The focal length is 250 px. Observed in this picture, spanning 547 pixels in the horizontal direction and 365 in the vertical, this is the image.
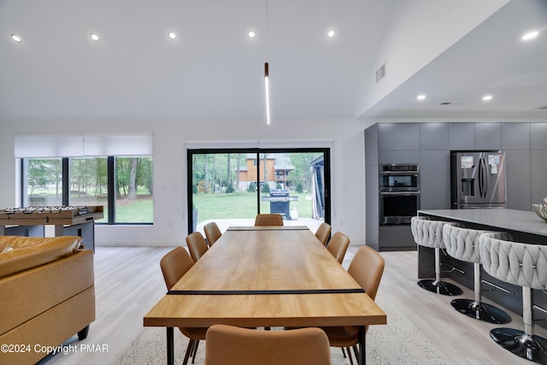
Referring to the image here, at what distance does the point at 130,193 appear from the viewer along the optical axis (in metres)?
5.40

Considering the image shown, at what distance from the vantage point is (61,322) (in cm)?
187

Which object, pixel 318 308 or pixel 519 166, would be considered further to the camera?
pixel 519 166

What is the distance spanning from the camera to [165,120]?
5.23 meters

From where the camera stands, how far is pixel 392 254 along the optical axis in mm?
4461

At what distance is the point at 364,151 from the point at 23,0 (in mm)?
5903

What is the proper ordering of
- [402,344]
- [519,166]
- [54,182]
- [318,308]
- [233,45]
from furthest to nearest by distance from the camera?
[54,182] > [519,166] > [233,45] > [402,344] > [318,308]

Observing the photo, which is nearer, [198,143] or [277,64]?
[277,64]

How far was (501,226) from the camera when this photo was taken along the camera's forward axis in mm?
2189

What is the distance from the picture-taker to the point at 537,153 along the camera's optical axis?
464 cm

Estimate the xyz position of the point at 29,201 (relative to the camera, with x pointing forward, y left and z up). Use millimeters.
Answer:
(5582, 5452, -420)

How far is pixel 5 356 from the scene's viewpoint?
1.49 meters

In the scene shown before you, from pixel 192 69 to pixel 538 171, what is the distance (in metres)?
6.51

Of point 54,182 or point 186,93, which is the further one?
point 54,182

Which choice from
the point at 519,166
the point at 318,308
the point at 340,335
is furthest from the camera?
the point at 519,166

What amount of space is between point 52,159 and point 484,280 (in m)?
7.86

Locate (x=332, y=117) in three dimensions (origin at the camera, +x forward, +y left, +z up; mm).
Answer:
(5207, -1238, 1354)

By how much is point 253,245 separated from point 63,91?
4.84 meters

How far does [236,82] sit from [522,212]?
4457 millimetres

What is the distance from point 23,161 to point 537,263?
8420 millimetres

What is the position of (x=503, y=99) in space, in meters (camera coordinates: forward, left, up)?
(4.15, -3.82, 1.38)

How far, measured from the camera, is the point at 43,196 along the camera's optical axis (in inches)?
218

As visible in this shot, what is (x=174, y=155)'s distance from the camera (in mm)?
5219
